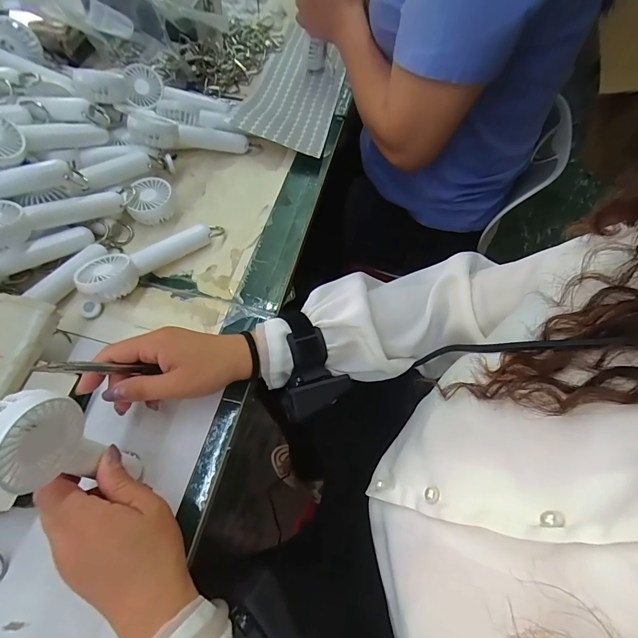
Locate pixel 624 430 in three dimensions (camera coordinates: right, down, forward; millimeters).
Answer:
(141, 51, 166)

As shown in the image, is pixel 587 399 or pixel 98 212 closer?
pixel 587 399

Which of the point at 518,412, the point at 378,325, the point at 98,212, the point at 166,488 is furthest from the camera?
the point at 98,212

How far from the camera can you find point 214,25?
54.1 centimetres

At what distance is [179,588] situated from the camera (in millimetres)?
238

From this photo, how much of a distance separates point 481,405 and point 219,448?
234 mm

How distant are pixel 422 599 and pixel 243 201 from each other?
44.3 centimetres

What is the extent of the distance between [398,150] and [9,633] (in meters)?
0.601

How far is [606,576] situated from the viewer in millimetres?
146

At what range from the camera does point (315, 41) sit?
1.864 feet

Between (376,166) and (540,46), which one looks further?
(376,166)

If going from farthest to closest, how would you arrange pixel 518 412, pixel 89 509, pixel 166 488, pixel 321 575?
1. pixel 321 575
2. pixel 166 488
3. pixel 89 509
4. pixel 518 412

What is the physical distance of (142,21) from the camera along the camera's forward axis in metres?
0.517

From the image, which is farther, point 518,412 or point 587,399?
point 518,412

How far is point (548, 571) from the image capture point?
0.168 metres

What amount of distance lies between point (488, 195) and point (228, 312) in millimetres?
434

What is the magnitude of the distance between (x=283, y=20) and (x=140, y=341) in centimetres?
70.6

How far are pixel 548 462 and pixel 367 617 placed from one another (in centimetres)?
36.5

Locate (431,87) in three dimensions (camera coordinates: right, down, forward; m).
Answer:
(0.121, -0.250, 0.388)

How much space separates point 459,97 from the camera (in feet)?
1.275

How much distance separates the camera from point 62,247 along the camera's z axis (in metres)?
0.388

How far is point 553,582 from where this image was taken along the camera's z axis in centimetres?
16.3

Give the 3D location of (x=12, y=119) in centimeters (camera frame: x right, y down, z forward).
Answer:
(-35.1, -22.9, 41.2)
